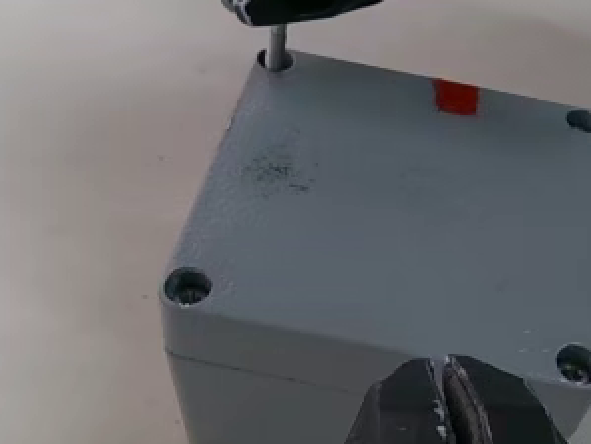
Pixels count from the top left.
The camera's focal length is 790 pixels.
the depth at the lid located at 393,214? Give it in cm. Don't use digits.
fifteen centimetres
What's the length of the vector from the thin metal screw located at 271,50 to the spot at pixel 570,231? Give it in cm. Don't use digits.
seven centimetres
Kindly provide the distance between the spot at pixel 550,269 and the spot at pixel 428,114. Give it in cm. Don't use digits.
four centimetres
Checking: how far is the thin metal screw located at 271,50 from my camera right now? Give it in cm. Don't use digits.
seventeen centimetres
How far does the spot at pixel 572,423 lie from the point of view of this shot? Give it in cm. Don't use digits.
thirteen centimetres
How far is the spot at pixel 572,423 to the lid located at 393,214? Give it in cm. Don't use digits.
five centimetres
